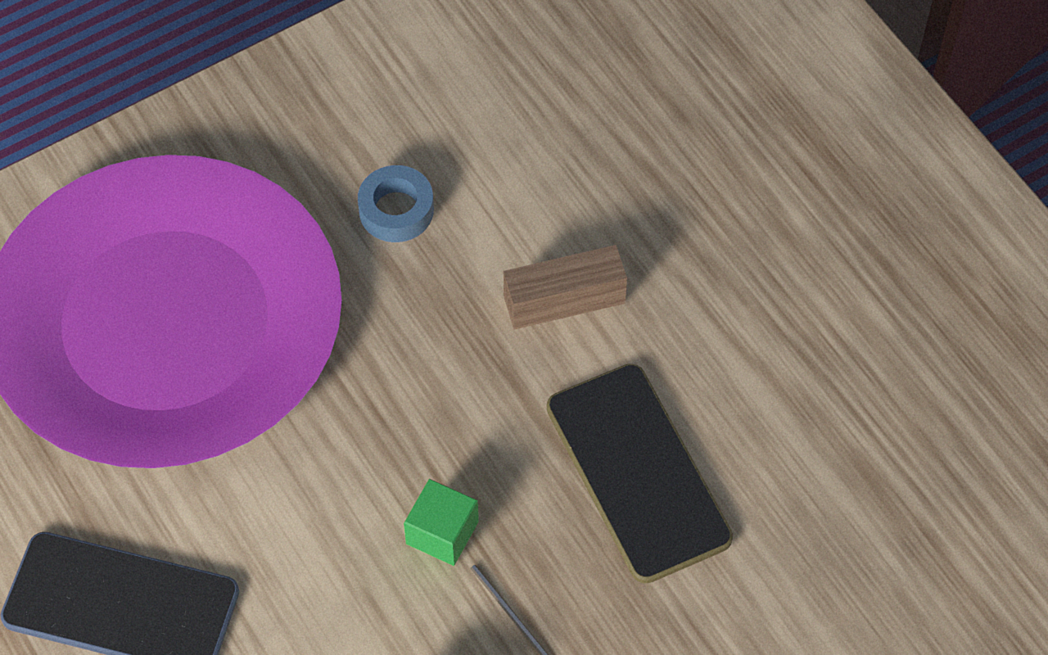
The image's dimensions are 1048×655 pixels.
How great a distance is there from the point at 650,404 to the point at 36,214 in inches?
18.18

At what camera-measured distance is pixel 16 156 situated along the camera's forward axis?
8.048 feet

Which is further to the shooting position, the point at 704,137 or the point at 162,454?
the point at 704,137

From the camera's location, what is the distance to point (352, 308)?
5.352 ft

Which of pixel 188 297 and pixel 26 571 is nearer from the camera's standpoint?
pixel 26 571

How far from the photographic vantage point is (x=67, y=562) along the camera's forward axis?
1526 millimetres

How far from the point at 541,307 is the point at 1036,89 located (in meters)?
1.071

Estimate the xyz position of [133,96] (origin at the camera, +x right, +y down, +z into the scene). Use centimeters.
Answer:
(-42.5, -25.2, 249.1)

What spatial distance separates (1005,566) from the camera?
1533mm

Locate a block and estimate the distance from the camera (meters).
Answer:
(565,286), 1.597 meters

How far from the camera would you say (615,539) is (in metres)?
1.536

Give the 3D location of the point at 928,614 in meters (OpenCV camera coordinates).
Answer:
(0.268, 0.190, 1.516)

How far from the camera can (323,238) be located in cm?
163.3

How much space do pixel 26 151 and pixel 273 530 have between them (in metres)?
1.033

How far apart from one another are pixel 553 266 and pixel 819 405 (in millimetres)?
209

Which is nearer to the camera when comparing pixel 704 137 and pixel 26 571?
pixel 26 571

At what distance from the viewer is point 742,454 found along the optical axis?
5.164ft

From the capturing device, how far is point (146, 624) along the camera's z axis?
1505mm
